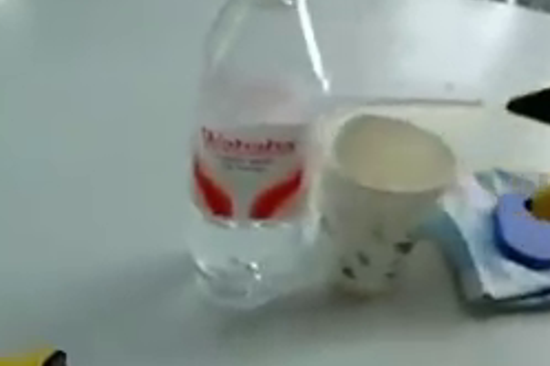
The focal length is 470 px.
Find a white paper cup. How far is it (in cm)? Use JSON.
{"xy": [389, 173], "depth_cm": 25.6}
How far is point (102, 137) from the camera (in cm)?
34.4
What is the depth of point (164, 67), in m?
0.470
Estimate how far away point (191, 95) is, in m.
0.423
